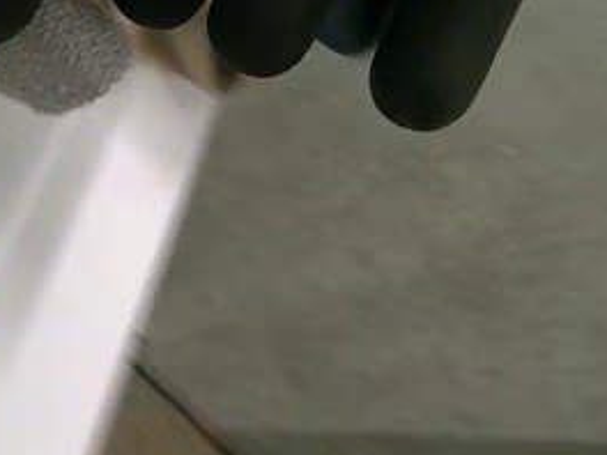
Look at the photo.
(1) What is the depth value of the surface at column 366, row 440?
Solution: The camera is 1305 mm from the surface at column 366, row 440.
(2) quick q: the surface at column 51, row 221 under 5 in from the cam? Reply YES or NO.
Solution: NO.
